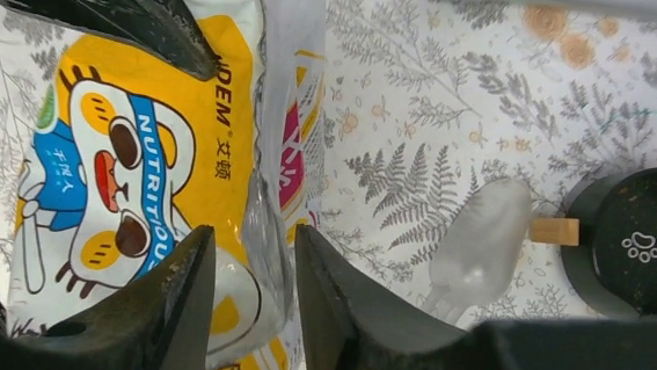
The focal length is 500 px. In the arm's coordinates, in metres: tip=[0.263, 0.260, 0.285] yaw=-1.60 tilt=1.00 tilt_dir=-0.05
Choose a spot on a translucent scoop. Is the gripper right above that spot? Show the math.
Translucent scoop: at (472, 265)
Where the gripper would land: (253, 234)
Gap right in the picture: about 0.181 m
Gap up in the picture: about -0.025 m
Picture right, in the arm's axes = (cos(yaw), sin(yaw)) = (cos(-1.60), sin(-1.60)) = (-0.029, -1.000)
Picture up, in the arm's axes = (-sin(yaw), cos(yaw)) = (1.000, -0.029)
Move = gap right * picture right + gap up * picture up = 0.181 * (-0.029, -1.000) + (-0.025) * (1.000, -0.029) = (-0.030, -0.180) m
Goal = tip + move = (0.263, 0.260) + (-0.030, -0.180) = (0.233, 0.080) m
Length of the move = sqrt((-0.030)^2 + (-0.180)^2) = 0.182 m
Lined up (within 0.02 m)? 0.182 >= 0.02, so no
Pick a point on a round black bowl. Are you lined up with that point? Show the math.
Round black bowl: at (652, 265)
Where the gripper would land: (253, 234)
Gap right in the picture: about 0.329 m
Gap up in the picture: about -0.026 m
Picture right, in the arm's axes = (cos(yaw), sin(yaw)) = (cos(-1.60), sin(-1.60)) = (-0.029, -1.000)
Picture up, in the arm's axes = (-sin(yaw), cos(yaw)) = (1.000, -0.029)
Move = gap right * picture right + gap up * picture up = 0.329 * (-0.029, -1.000) + (-0.026) * (1.000, -0.029) = (-0.036, -0.328) m
Goal = tip + move = (0.263, 0.260) + (-0.036, -0.328) = (0.227, -0.068) m
Length of the move = sqrt((-0.036)^2 + (-0.328)^2) = 0.330 m
Lined up (within 0.02 m)? 0.330 >= 0.02, so no
